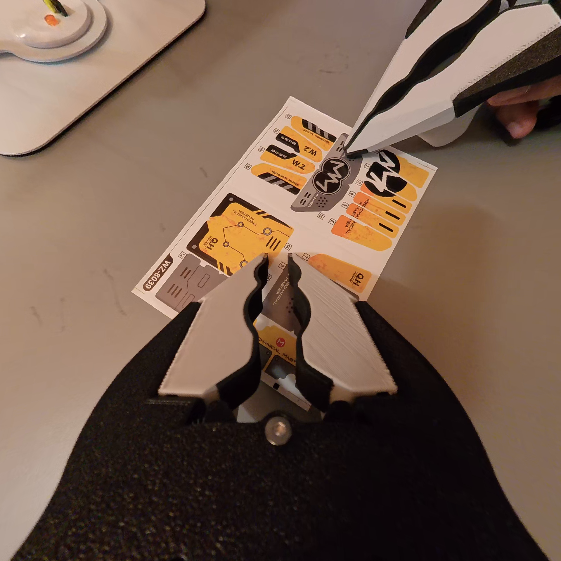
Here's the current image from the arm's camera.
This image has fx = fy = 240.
Is the spot at pixel <85, 276> more in the foreground than the light board located at <76, 100>?
Yes
Please identify which of the spot at pixel <214, 356> and the white sticker sheet located at <303, 236> is nearest the camera.
The spot at pixel <214, 356>
Work out how far the spot at pixel <83, 278> is from the camera's viewpoint.
0.151 meters
What distance separates the spot at pixel <254, 282> from the camera?
0.106 meters
